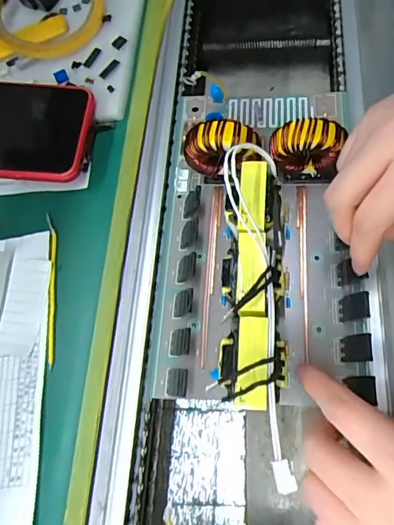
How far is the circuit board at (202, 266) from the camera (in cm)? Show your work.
Edges: (286, 95), (286, 405)
Real size: about 20.0 cm
Size in the image = 405 - 95 = 310 px
Focal length: about 440 px
Distance from the camera = focal length * real size / size in the image = 440 * 20.0 / 310 = 28.4 cm
